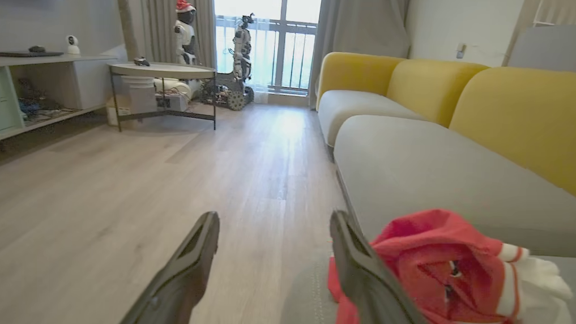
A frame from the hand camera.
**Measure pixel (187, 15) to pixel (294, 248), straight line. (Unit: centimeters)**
294.7 centimeters

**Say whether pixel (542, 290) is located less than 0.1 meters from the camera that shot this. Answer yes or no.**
no

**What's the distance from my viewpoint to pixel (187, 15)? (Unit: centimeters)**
299.5 centimeters

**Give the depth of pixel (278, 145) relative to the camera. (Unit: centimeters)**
212.6 centimeters

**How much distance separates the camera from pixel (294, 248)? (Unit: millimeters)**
1012 millimeters

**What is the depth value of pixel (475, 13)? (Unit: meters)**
2.072 meters

